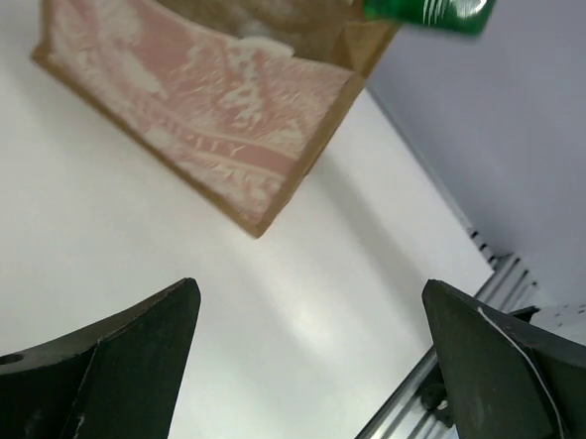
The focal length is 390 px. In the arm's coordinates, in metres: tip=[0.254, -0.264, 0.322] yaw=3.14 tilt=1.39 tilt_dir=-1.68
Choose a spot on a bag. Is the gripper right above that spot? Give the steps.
Bag: pixel (236, 89)
Spot straight below the gripper: (162, 385)
Offset right in the picture ≈ -0.019 m (measured parallel to the ground, though from here the point appears right of the landing spot)
Offset up in the picture ≈ 0.200 m
Picture right, in the arm's axes = (cos(yaw), sin(yaw)) = (cos(3.14), sin(3.14)) = (-1.000, 0.002)
Picture up, in the arm's axes = (-sin(yaw), cos(yaw)) = (-0.002, -1.000)
Move = offset right · picture right + offset up · picture up = -0.019 · (-1.000, 0.002) + 0.200 · (-0.002, -1.000) = (0.019, -0.200) m
New position = tip + move = (0.254, -0.264) + (0.019, -0.200) = (0.273, -0.464) m
Distance to move = √(0.019² + (-0.200)²) = 0.201 m
Lined up (within 0.02 m)? 0.201 ≥ 0.02, so no
